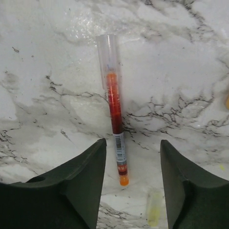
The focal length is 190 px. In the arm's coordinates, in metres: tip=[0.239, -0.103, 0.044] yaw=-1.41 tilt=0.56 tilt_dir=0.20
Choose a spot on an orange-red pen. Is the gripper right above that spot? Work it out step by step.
Orange-red pen: pixel (115, 117)
Where the gripper would land: (136, 128)
Error right in the picture ≈ -0.018 m
Error up in the picture ≈ 0.012 m
Picture right, in the arm's axes = (cos(yaw), sin(yaw)) = (cos(-1.41), sin(-1.41)) = (0.160, -0.987)
Picture up, in the arm's axes = (-sin(yaw), cos(yaw)) = (0.987, 0.160)
Move = error right · picture right + error up · picture up = -0.018 · (0.160, -0.987) + 0.012 · (0.987, 0.160) = (0.009, 0.020) m
Target = tip + move = (0.239, -0.103) + (0.009, 0.020) = (0.248, -0.083) m
Distance to move = √(0.009² + 0.020²) = 0.022 m
Lined up (within 0.02 m)? 0.022 ≥ 0.02, so no
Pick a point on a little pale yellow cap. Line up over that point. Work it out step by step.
Little pale yellow cap: pixel (154, 207)
Where the gripper would land: (136, 128)
Error right in the picture ≈ 0.018 m
Error up in the picture ≈ -0.095 m
Picture right, in the arm's axes = (cos(yaw), sin(yaw)) = (cos(-1.41), sin(-1.41)) = (0.160, -0.987)
Picture up, in the arm's axes = (-sin(yaw), cos(yaw)) = (0.987, 0.160)
Move = error right · picture right + error up · picture up = 0.018 · (0.160, -0.987) + (-0.095) · (0.987, 0.160) = (-0.091, -0.033) m
Target = tip + move = (0.239, -0.103) + (-0.091, -0.033) = (0.148, -0.136) m
Distance to move = √((-0.091)² + (-0.033)²) = 0.097 m
Lined up before the move (within 0.02 m)? 0.097 ≥ 0.02, so no
